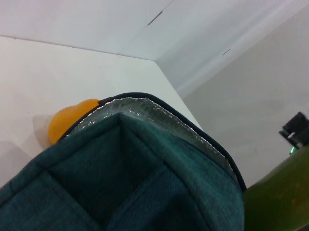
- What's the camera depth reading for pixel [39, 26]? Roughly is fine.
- The depth at pixel [39, 26] is 18 inches.
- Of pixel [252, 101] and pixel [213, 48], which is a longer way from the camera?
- Seen from the camera, of pixel [252, 101] and pixel [213, 48] the further one is pixel [252, 101].
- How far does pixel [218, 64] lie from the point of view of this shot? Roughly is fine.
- The range from the camera to pixel [218, 64] is 59 inches.
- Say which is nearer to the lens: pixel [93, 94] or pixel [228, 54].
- Between pixel [93, 94] and pixel [228, 54], the one that comes first in depth is pixel [93, 94].
